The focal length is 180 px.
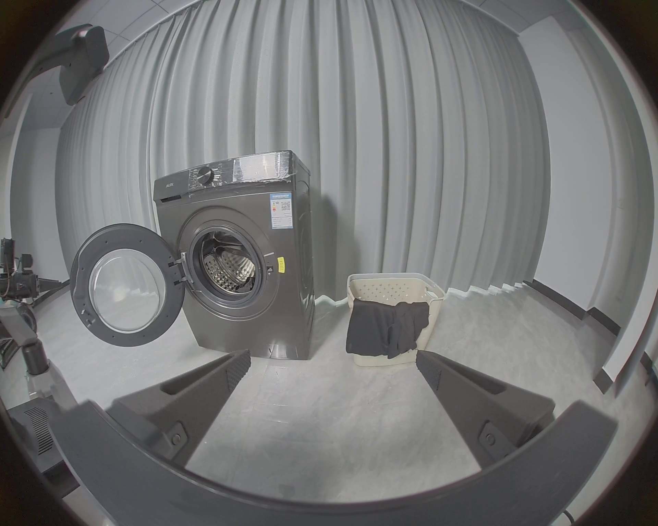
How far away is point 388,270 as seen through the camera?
120.2cm

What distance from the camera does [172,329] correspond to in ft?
2.83

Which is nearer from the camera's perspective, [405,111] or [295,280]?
[295,280]

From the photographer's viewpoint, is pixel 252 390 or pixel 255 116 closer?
pixel 252 390

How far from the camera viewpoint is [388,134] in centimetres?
90.3

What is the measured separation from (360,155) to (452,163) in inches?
24.93

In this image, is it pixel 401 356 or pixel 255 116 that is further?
pixel 255 116

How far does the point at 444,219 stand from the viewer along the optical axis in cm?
108.7

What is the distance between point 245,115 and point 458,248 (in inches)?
67.99

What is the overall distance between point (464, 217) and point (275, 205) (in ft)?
4.22

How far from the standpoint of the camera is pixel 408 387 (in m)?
0.60

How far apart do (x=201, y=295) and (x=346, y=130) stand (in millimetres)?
1141

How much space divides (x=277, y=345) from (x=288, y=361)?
116 mm

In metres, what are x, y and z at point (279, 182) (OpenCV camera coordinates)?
(-0.150, -0.240, 0.497)

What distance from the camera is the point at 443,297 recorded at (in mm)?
609

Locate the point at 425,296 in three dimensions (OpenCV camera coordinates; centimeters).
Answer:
(45.2, 16.1, 77.2)

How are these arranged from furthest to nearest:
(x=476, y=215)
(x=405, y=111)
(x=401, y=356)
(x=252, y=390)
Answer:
1. (x=476, y=215)
2. (x=405, y=111)
3. (x=401, y=356)
4. (x=252, y=390)

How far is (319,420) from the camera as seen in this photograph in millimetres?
495

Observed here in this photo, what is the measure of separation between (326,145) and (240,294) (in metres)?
0.95

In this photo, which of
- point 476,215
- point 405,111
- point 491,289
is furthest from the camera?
point 491,289

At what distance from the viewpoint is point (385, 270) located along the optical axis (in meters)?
1.22

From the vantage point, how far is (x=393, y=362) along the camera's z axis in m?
0.70

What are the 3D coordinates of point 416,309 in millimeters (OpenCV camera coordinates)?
(314, 168, 590)
